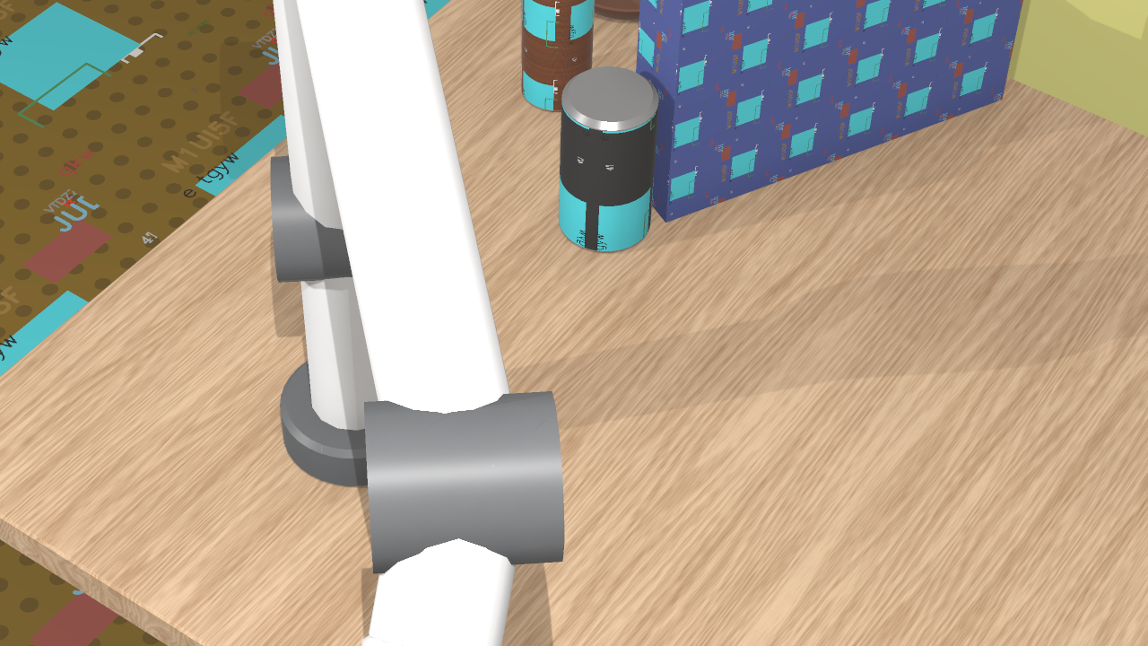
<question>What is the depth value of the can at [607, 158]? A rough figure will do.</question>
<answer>1.5 m.</answer>
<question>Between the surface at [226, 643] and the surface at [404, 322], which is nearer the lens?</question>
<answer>The surface at [404, 322].</answer>
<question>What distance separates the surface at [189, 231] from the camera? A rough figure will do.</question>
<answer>1.6 m.</answer>
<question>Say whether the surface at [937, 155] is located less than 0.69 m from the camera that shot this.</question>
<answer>No.</answer>
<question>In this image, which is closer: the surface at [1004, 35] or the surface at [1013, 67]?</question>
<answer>The surface at [1004, 35].</answer>
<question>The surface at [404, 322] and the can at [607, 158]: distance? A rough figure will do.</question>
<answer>0.6 m.</answer>
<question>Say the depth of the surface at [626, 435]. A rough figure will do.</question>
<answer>1.5 m.</answer>
